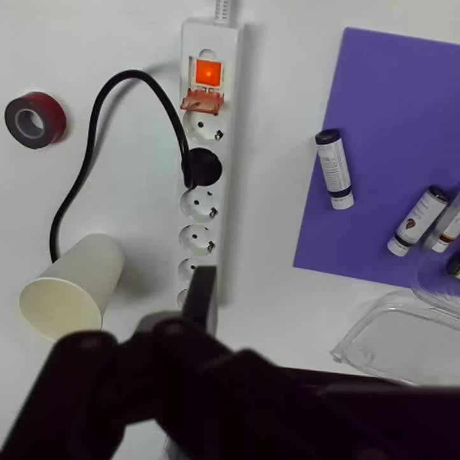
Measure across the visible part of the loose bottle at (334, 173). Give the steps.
Physical size: about 8.3 cm
Endpoints: (325, 130), (342, 210)
Size in pixels = sqrt((342 - 325)^2 + (210 - 130)^2) = 82 px
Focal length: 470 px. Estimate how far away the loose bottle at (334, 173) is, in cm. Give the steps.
Distance = focal length * physical size / size in pixels = 470 * 8.3 / 82 = 47.6 cm
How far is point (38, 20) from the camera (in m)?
0.435
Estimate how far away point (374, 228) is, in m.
0.505
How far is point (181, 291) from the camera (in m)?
0.557
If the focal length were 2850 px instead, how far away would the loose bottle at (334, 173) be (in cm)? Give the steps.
Distance = focal length * physical size / size in pixels = 2850 * 8.3 / 82 = 288.5 cm
